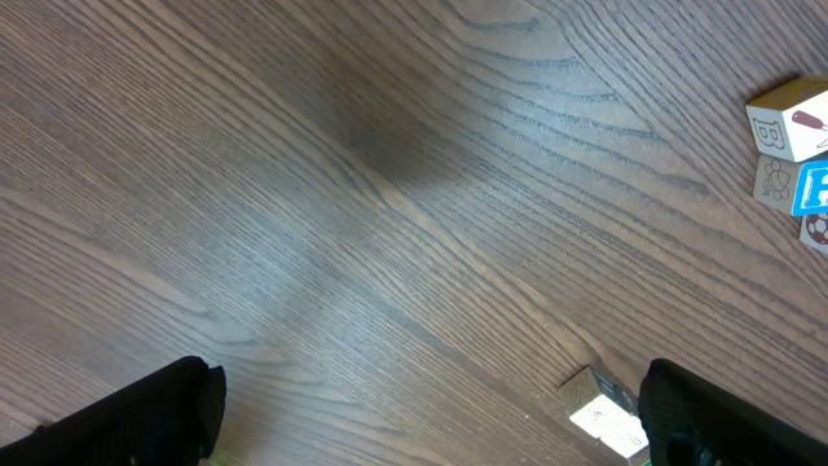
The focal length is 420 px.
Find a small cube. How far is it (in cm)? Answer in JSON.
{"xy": [789, 111], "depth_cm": 20.6}
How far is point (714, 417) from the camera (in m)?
0.071
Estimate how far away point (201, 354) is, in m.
0.321
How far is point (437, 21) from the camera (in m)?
0.225
